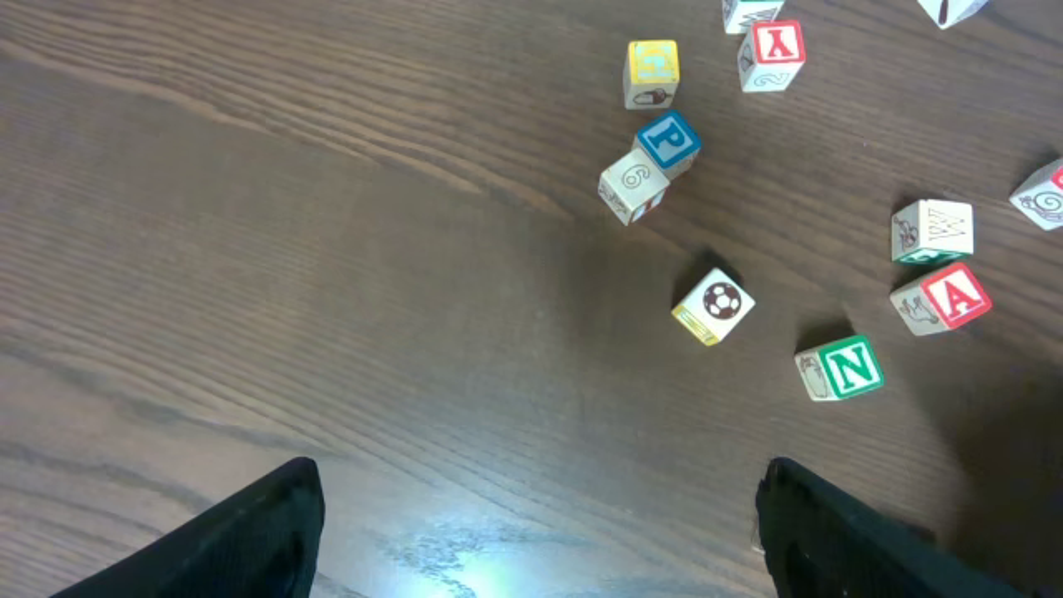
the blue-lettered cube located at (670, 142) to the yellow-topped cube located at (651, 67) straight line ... 2.0 inches
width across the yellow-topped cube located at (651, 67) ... 1.3 inches
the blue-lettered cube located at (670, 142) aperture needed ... 1.3 inches
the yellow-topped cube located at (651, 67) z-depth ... 13.2 inches
